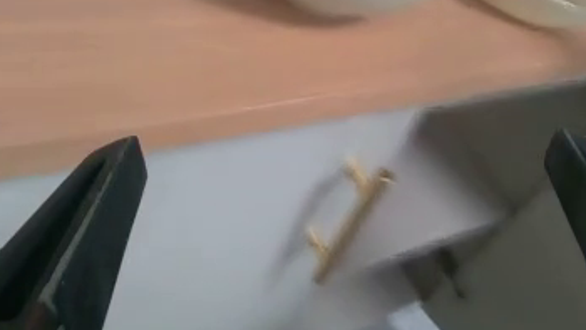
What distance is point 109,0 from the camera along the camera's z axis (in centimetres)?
25.5

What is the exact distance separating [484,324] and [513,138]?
327 millimetres

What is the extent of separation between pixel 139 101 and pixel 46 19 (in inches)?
2.22

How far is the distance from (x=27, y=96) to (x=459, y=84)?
0.734ft

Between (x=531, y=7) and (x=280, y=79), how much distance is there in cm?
19.6

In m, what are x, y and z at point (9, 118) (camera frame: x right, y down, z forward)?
(-0.104, -0.017, 0.202)

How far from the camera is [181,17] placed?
10.38 inches

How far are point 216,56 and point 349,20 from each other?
88 millimetres

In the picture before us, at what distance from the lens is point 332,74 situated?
27.5cm

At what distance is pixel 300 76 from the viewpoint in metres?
0.267

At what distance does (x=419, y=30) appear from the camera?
0.323m

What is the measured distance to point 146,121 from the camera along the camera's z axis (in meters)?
0.223

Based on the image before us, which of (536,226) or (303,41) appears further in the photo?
(536,226)

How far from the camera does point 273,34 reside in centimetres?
27.8

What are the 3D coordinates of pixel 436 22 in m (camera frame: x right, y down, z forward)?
(0.089, -0.088, 0.335)

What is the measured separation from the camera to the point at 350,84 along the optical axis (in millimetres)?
275

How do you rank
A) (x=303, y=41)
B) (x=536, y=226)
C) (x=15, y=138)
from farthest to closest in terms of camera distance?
1. (x=536, y=226)
2. (x=303, y=41)
3. (x=15, y=138)

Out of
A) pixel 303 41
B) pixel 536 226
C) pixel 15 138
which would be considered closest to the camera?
pixel 15 138

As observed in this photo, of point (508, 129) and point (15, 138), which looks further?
point (508, 129)

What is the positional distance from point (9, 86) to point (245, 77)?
0.319 ft

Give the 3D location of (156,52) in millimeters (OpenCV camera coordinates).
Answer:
(-60, -50, 245)

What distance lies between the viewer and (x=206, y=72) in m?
0.248
